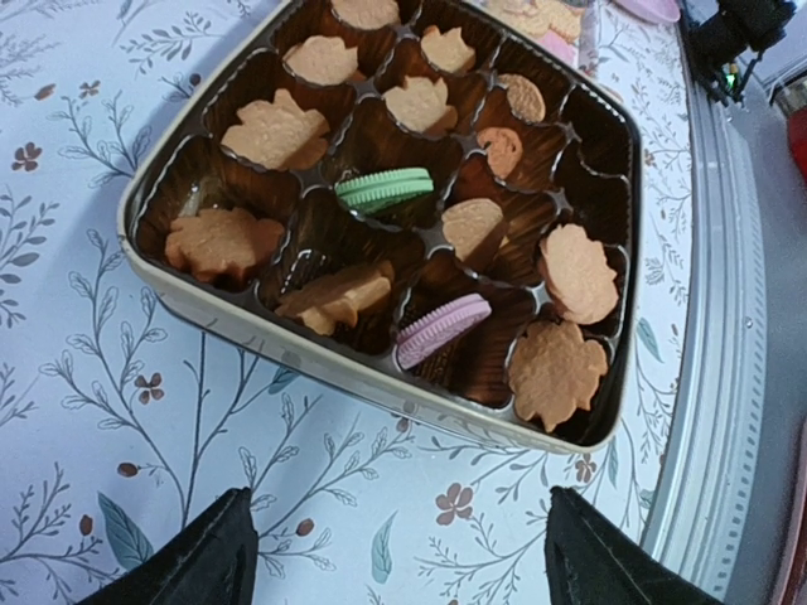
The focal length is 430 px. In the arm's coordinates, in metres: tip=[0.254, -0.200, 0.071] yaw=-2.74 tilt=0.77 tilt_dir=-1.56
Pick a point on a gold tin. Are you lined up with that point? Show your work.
Gold tin: pixel (380, 385)
Where the gripper would land, going straight down: (339, 472)
Error right in the image ≈ 0.001 m
Error up in the image ≈ 0.033 m
Image right, in the arm's axes = (cos(yaw), sin(yaw)) = (cos(-2.74), sin(-2.74)) = (-0.920, -0.391)
Image up, in the arm's axes = (-sin(yaw), cos(yaw)) = (0.391, -0.920)
Move = error right * image right + error up * image up = 0.001 * (-0.920, -0.391) + 0.033 * (0.391, -0.920) = (0.012, -0.031) m
Goal = tip + move = (0.254, -0.200) + (0.012, -0.031) = (0.266, -0.231) m
Distance to move = sqrt(0.012^2 + (-0.031)^2) = 0.033 m
Lined up (within 0.02 m)? 0.033 >= 0.02, so no
